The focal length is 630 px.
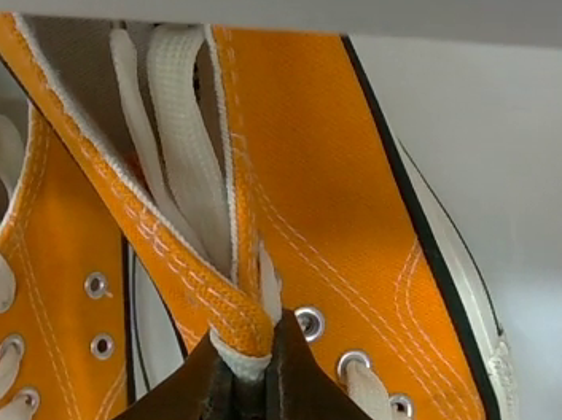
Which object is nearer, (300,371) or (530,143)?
(300,371)

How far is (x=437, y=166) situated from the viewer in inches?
8.16

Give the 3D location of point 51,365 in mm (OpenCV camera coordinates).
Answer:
(-67, 46, 182)

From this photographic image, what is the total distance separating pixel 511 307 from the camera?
20.4 centimetres

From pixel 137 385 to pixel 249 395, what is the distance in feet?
0.358

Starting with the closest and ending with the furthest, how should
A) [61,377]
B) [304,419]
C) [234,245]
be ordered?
[304,419] < [234,245] < [61,377]

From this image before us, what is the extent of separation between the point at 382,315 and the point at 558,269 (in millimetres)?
80

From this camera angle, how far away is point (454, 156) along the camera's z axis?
20.6 centimetres

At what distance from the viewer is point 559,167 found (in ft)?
0.652

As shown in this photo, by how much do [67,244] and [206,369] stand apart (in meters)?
0.094

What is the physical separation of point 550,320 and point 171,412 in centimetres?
15.5

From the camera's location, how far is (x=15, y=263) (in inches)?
6.72

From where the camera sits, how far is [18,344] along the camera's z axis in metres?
0.173

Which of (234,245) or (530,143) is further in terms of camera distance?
(530,143)

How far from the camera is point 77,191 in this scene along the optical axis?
183 millimetres

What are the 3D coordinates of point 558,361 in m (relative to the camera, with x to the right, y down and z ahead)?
(0.090, 0.050, 0.202)

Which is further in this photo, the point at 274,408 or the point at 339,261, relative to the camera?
the point at 339,261

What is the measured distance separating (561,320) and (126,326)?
0.458ft

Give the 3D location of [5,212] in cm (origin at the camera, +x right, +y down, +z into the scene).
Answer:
(-8.1, 0.1, 18.5)

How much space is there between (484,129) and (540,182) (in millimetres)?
24

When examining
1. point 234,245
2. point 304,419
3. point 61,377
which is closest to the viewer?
point 304,419

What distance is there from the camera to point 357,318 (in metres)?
0.150

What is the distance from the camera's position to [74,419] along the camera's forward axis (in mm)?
187
